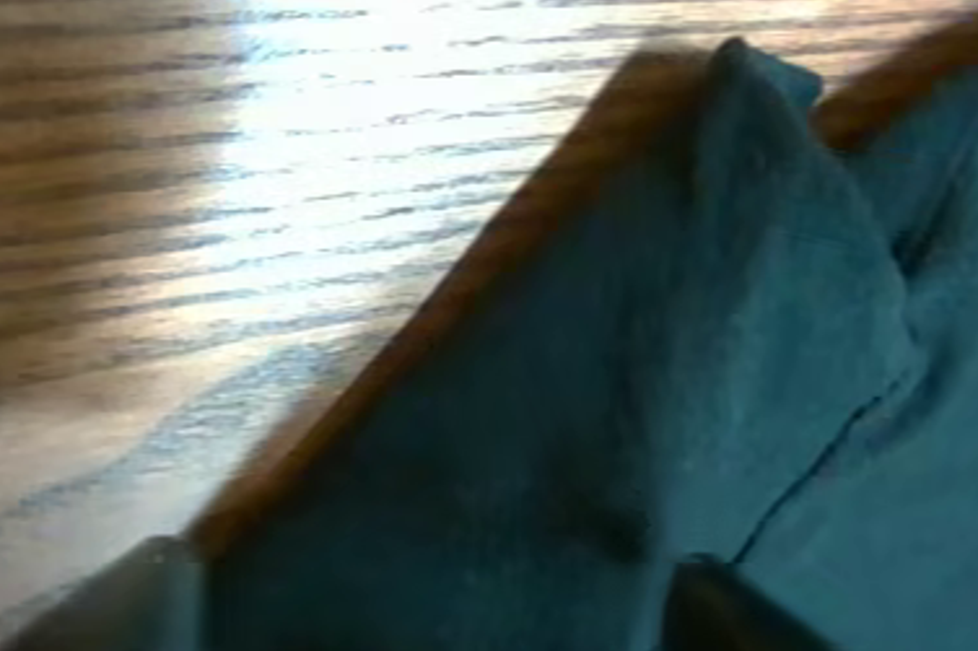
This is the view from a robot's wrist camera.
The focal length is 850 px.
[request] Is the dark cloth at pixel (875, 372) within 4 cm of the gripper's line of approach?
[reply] Nope
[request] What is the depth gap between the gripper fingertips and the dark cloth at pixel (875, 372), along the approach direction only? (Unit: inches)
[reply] The dark cloth at pixel (875, 372): 2.0 in.
